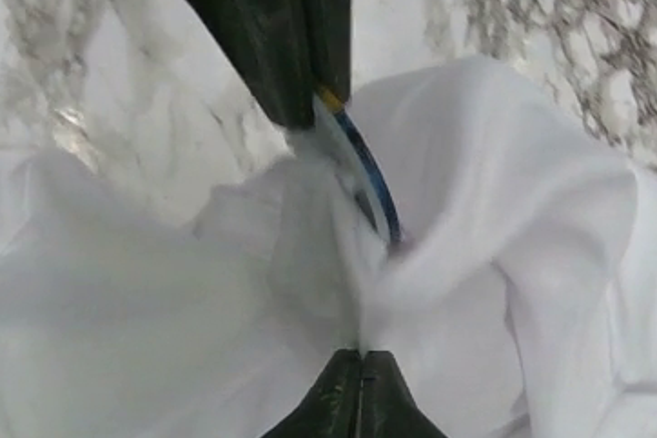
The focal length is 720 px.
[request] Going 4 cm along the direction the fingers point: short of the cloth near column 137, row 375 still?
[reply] Yes.
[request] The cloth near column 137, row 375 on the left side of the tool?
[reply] Yes.
